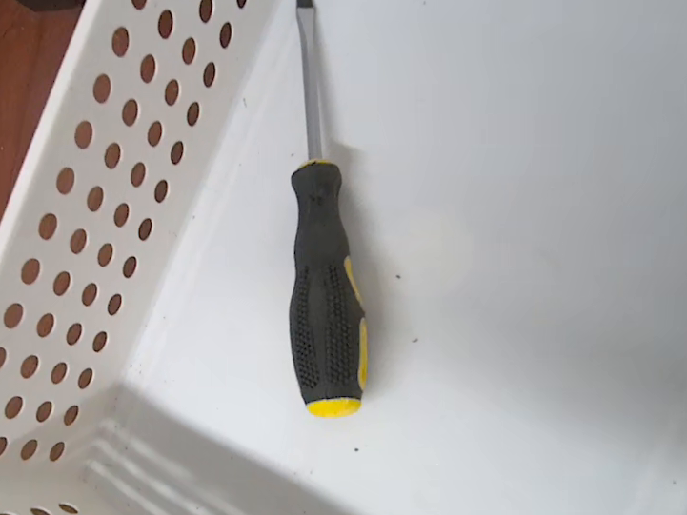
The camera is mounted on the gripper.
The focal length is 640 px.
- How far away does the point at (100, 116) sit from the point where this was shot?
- 0.209 meters
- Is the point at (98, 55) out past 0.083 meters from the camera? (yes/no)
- yes
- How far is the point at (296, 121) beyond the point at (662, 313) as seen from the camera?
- 0.046 meters
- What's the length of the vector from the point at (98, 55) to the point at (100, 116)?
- 0.018 meters
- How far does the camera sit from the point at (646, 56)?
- 0.229 meters
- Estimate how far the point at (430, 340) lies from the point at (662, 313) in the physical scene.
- 0.063 meters
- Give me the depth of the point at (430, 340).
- 0.223 meters
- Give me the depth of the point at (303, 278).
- 0.219 meters
